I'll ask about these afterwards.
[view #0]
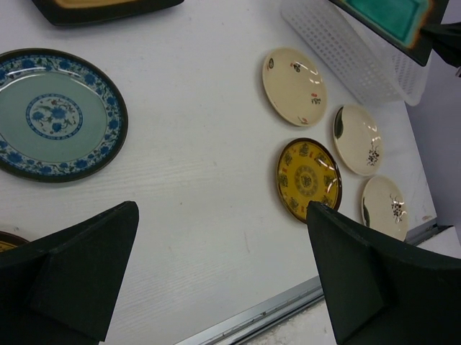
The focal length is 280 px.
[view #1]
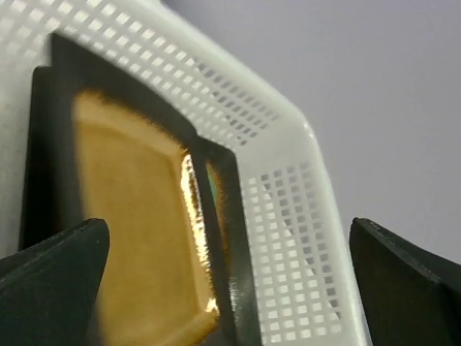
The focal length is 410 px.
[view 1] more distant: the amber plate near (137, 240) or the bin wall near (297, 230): The bin wall.
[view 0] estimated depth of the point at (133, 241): 0.143 meters.
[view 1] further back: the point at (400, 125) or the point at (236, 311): The point at (400, 125).
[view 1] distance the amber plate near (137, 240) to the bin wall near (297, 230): 0.176 meters.
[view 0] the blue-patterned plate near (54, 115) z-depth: 0.306 meters.
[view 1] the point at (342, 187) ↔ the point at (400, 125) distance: 0.101 meters.
